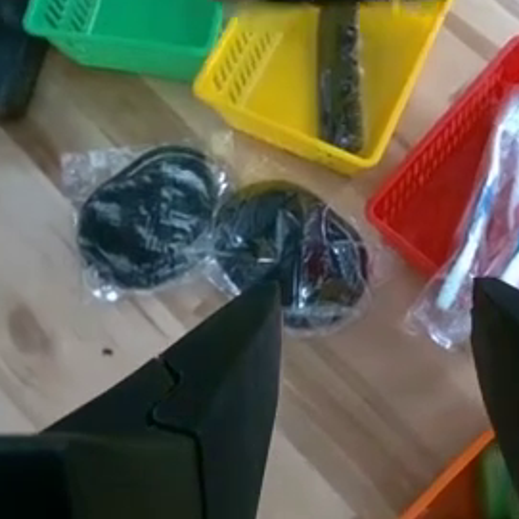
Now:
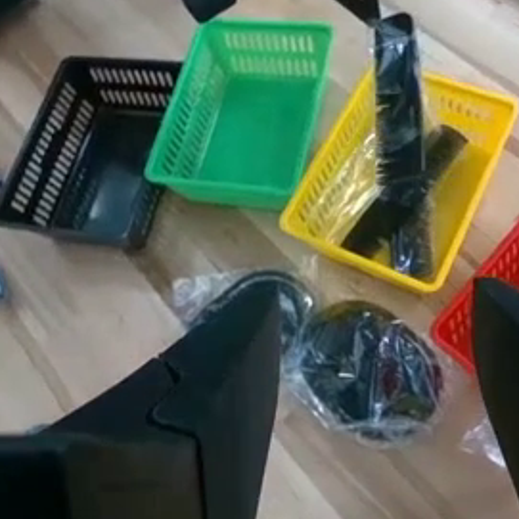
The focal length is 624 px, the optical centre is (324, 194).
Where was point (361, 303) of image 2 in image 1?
[283, 183]
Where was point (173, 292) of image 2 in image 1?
[61, 169]
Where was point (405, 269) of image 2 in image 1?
[335, 142]
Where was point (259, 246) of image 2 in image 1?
[164, 119]
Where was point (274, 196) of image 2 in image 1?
[187, 56]
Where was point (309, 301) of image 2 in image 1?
[223, 181]
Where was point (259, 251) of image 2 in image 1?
[164, 125]
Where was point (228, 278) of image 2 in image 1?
[128, 154]
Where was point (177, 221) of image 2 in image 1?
[63, 88]
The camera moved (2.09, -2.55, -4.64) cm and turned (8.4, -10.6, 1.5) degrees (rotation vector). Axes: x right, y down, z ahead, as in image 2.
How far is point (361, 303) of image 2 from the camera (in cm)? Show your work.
Match in image 1: (283, 183)
Lens distortion: small
With the camera's turn undone = (283, 183) rotated by (-8.4, 10.6, -1.5) degrees = (400, 275)
Parallax in x = 400 - 361 = 39 px
Pixels from centre = 400 - 324 = 76 px
Depth = (focal length · move right - pixels from centre · move ahead) / parallax = (624 · 2.09 - 76 · (-4.64)) / 39 = (1304.16 - (-352.64)) / 39 = 1656.8 / 39 = 42.5 cm
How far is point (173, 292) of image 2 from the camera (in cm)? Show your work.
Match in image 1: (61, 169)
Lens distortion: small
With the camera's turn undone = (61, 169) rotated by (-8.4, 10.6, -1.5) degrees = (188, 265)
Parallax in y = 265 - 292 = -27 px
Pixels from centre = 265 - 194 = 71 px
Depth = (focal length · move down - pixels from centre · move ahead) / parallax = (624 · (-2.55) - 71 · (-4.64)) / (-27) = (-1591.2 - (-329.44)) / (-27) = -1261.76 / (-27) = 46.7 cm
